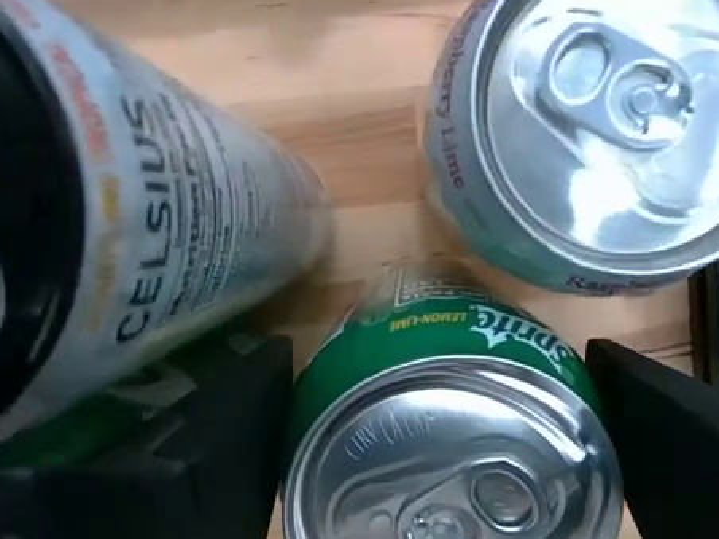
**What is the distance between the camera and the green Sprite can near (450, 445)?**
7.4 centimeters

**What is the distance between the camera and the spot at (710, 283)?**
17.5 centimeters

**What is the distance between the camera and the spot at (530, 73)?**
7.3 centimeters

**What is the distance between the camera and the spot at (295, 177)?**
14.2 centimeters

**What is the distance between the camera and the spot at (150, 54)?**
19.9 centimeters

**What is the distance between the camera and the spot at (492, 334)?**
8.1 centimeters

